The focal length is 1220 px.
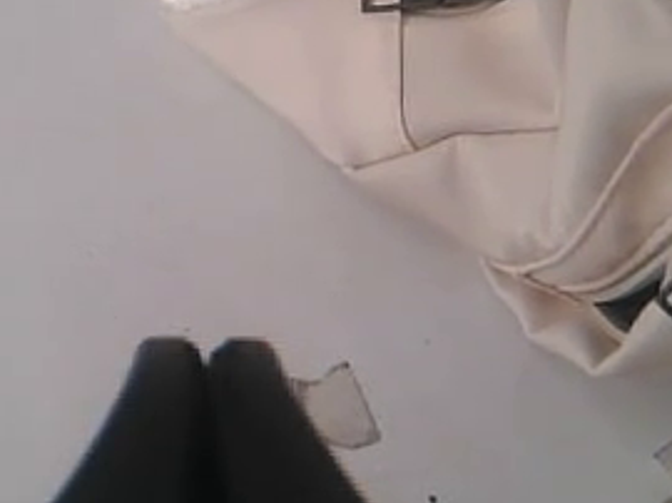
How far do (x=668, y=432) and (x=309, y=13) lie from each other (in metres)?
0.12

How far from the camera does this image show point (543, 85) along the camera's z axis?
0.25 meters

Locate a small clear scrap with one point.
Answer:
[339,404]

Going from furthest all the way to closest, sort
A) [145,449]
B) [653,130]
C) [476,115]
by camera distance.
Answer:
[476,115], [653,130], [145,449]

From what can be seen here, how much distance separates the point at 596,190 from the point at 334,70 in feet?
0.25

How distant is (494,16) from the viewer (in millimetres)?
267

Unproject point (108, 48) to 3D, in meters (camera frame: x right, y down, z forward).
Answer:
(-0.059, -0.051, 0.303)

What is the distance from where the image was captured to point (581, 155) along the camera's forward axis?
0.715 feet

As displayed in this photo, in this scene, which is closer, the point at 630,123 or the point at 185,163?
the point at 630,123

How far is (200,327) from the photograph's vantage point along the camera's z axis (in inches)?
10.66

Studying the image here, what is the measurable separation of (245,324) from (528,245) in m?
0.07

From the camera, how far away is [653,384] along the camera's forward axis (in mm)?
280

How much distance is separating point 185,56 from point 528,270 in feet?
0.35

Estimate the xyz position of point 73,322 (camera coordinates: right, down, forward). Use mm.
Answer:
(-59, 17, 267)

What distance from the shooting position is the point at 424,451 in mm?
266

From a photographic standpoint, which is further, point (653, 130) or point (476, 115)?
point (476, 115)

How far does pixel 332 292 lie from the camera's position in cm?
28.0

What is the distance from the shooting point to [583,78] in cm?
20.9
